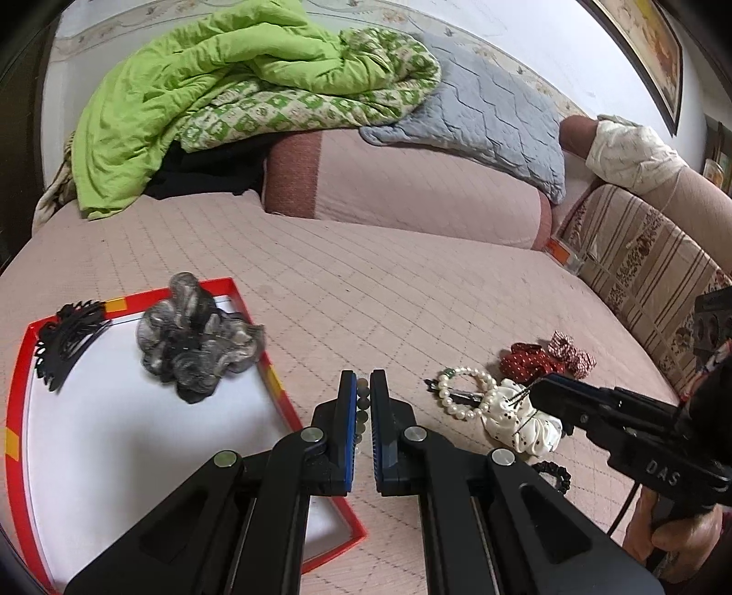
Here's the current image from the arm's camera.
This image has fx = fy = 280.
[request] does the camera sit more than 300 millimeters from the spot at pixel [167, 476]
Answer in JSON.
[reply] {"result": false}
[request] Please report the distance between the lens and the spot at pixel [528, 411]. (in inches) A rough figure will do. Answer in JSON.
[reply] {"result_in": 9}
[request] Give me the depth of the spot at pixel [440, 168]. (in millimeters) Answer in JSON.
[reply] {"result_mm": 554}
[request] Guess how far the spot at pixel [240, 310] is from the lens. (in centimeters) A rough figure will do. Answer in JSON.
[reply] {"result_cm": 25}
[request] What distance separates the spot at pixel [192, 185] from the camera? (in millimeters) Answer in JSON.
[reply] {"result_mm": 437}
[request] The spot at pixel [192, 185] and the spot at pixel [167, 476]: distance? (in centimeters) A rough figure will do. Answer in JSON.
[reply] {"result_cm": 51}
